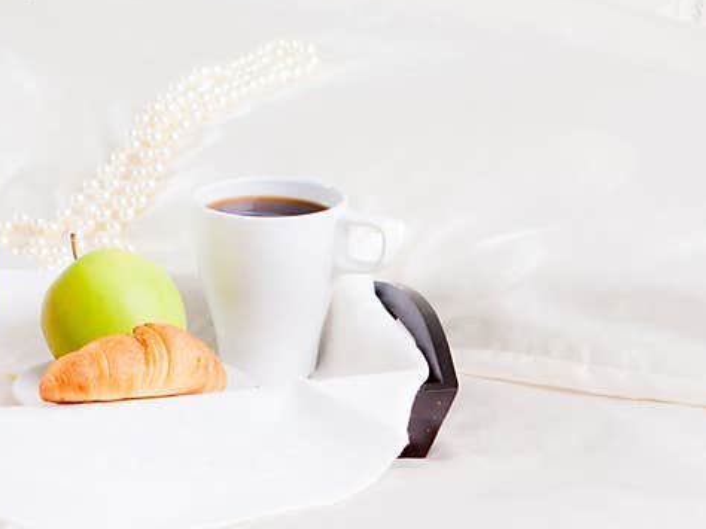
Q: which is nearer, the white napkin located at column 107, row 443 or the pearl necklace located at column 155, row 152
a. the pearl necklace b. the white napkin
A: b
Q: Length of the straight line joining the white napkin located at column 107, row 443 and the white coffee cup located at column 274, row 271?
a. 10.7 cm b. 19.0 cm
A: b
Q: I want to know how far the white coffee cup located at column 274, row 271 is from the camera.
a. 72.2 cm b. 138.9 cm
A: b
